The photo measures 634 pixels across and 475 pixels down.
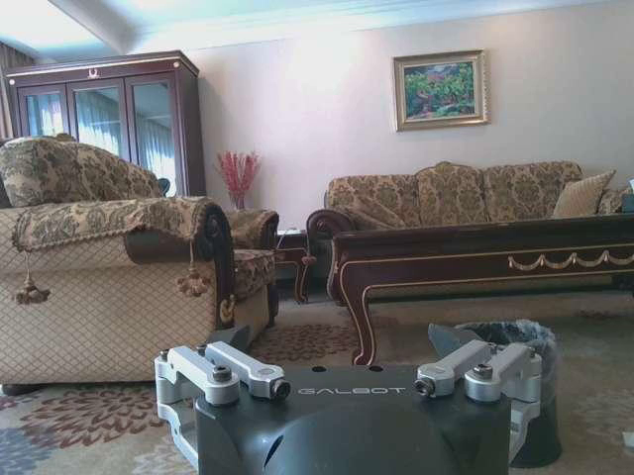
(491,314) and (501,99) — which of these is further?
(501,99)

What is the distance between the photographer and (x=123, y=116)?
10.659 feet

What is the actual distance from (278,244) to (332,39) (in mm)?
2028

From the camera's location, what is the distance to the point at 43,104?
10.860 ft

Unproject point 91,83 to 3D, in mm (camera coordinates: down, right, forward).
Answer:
(-1338, -1902, 3240)

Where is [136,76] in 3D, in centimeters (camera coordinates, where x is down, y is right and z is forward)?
(-138.0, -151.2, 320.7)

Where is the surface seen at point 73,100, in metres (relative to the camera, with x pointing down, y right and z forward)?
(-1.208, -2.071, 3.270)

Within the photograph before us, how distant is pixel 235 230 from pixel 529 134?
2.768 meters

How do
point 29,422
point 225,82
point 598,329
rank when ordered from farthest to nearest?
1. point 225,82
2. point 598,329
3. point 29,422

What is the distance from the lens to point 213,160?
361.6 cm

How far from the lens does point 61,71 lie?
321.7 centimetres

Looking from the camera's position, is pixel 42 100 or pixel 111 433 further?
pixel 42 100

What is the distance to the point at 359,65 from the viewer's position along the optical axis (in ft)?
11.411

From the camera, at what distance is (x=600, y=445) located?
2.889ft

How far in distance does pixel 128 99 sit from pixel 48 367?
257.7 cm

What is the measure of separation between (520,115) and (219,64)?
2.732 meters

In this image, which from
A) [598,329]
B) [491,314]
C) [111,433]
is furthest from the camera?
[491,314]

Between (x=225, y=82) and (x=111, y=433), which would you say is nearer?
(x=111, y=433)

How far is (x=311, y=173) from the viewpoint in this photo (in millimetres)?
3553

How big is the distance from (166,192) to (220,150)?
691 millimetres

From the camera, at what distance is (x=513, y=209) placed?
10.055 ft

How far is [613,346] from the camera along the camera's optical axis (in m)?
1.489

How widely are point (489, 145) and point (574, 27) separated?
47.70 inches
